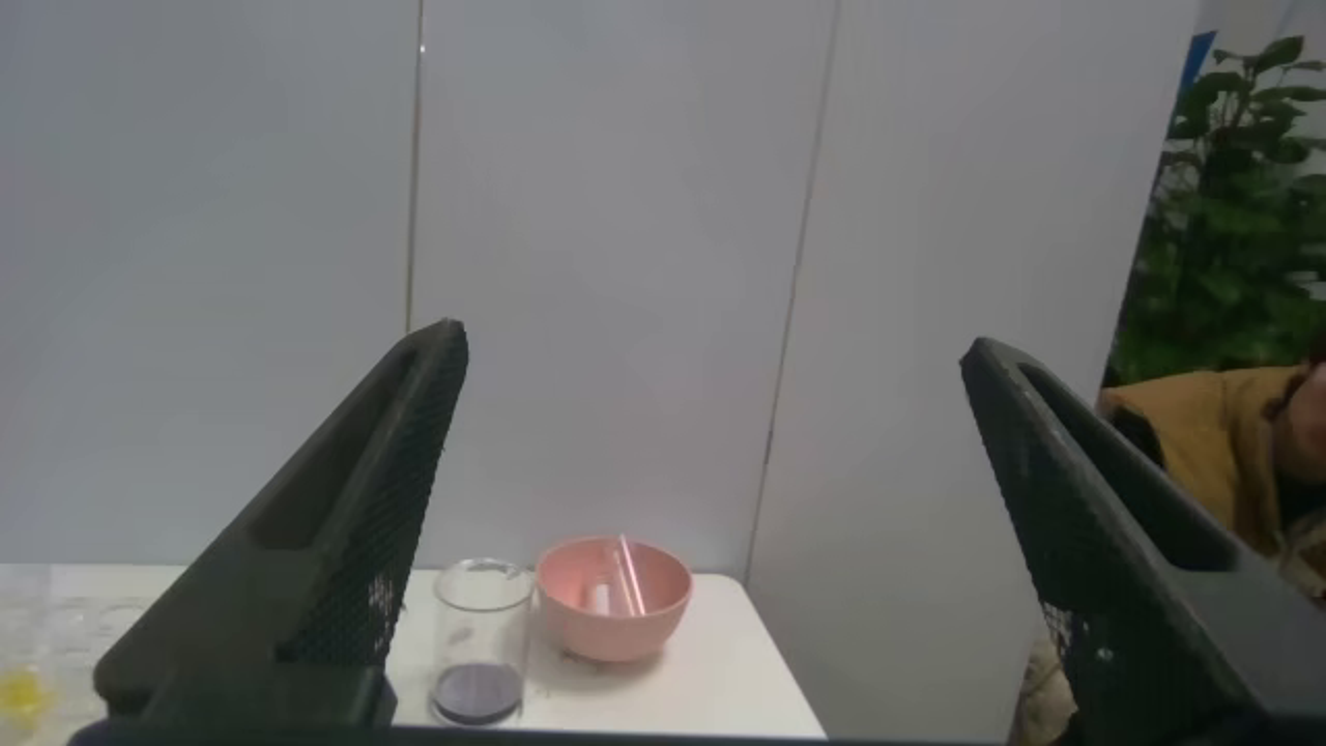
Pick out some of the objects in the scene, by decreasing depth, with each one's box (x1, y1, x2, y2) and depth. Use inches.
1. clear plastic tube: [586, 535, 646, 615]; 26.9 in
2. pink bowl: [537, 537, 692, 663]; 26.3 in
3. clear glass beaker: [431, 560, 535, 725]; 20.5 in

